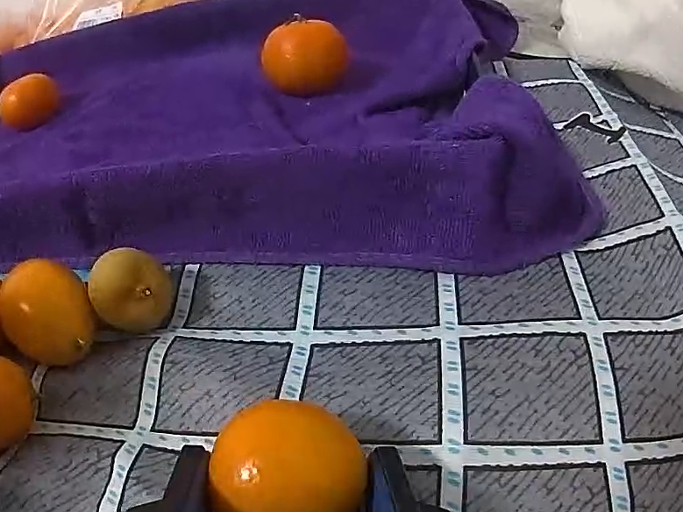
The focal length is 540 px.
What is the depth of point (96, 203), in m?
0.177
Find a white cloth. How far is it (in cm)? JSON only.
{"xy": [645, 10], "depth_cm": 18.2}
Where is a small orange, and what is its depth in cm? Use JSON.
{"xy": [285, 462], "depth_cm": 10.2}
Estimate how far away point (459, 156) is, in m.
0.146
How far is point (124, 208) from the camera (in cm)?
17.6
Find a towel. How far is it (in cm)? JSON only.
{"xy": [373, 169], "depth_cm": 15.3}
